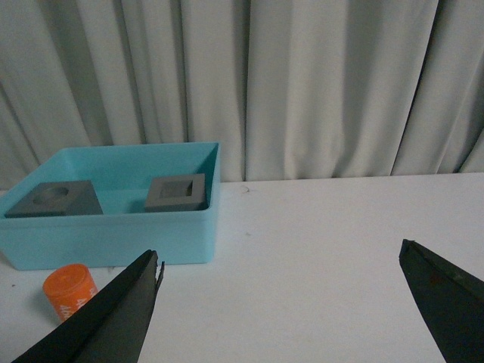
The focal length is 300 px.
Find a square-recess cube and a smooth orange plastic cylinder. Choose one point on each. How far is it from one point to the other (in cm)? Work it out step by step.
Square-recess cube: at (177, 193), depth ~ 48.0 cm
Smooth orange plastic cylinder: at (69, 286), depth ~ 31.8 cm
Gap across the image ~ 12.5 cm
Depth gap = 48.0 - 31.8 = 16.2 cm
Total distance = sqrt(gap across the image**2 + depth gap**2) = sqrt(12.5**2 + 16.2**2) = 20.5 cm
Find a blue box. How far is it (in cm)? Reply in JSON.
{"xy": [32, 245], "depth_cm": 42.3}
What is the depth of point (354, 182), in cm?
64.7
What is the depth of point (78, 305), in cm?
32.5
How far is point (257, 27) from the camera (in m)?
0.485
